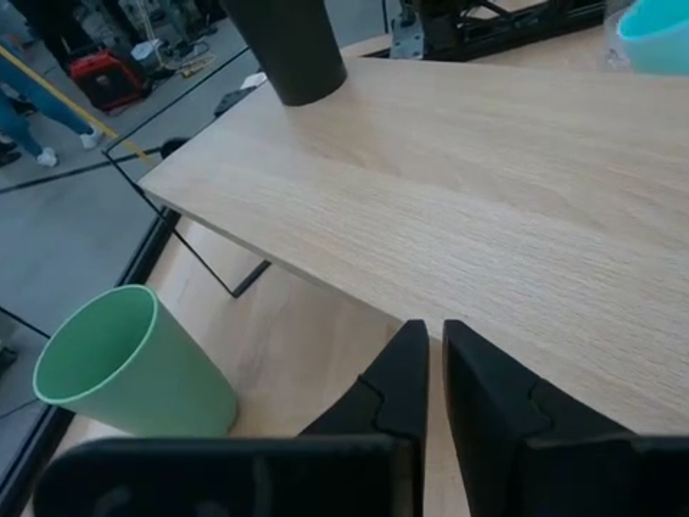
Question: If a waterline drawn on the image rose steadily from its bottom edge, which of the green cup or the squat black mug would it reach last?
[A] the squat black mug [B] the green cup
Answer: [A] the squat black mug

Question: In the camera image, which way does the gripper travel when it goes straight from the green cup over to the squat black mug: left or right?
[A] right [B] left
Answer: [A] right

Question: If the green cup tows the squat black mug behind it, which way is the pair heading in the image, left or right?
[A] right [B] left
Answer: [B] left

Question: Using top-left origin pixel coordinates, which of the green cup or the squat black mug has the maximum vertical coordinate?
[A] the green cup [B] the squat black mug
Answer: [A] the green cup

